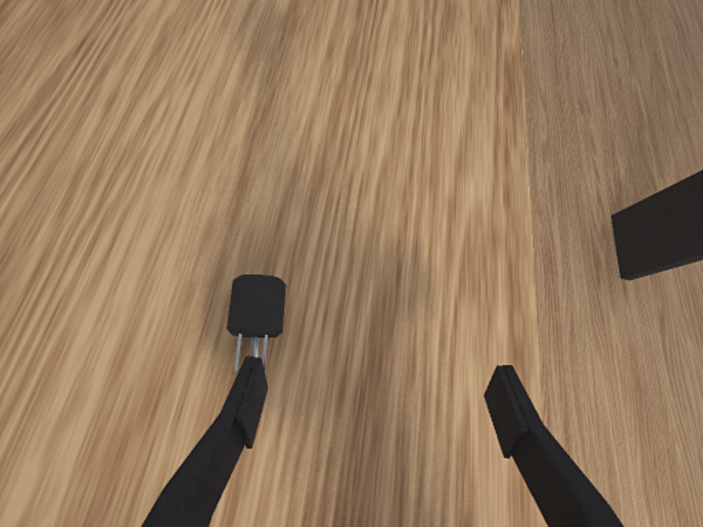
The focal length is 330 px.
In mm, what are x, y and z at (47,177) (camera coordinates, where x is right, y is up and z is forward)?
(-179, 50, 193)

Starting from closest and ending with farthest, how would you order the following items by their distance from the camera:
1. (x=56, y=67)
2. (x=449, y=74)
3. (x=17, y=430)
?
(x=17, y=430), (x=56, y=67), (x=449, y=74)

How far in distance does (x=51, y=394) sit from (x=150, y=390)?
44 mm

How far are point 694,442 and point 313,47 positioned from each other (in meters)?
1.64

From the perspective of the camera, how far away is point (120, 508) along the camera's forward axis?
15.1cm

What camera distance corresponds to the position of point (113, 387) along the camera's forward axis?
16.5cm

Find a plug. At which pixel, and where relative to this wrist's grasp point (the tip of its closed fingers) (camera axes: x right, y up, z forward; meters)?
(256, 312), offset (-0.058, 0.023, 0.026)

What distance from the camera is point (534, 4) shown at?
5.754 ft

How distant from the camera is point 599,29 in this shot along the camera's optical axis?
5.880ft

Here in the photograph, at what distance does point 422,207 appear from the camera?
0.770 feet

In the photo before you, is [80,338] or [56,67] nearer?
[80,338]

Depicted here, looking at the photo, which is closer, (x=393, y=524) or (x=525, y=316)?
(x=393, y=524)

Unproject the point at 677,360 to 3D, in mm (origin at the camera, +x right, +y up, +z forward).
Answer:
(1187, -352, 1192)

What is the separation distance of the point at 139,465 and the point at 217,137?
0.19m

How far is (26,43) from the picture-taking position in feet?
0.72

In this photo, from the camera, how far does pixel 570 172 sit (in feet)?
4.59

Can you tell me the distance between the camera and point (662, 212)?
1156mm

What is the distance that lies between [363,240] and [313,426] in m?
0.11
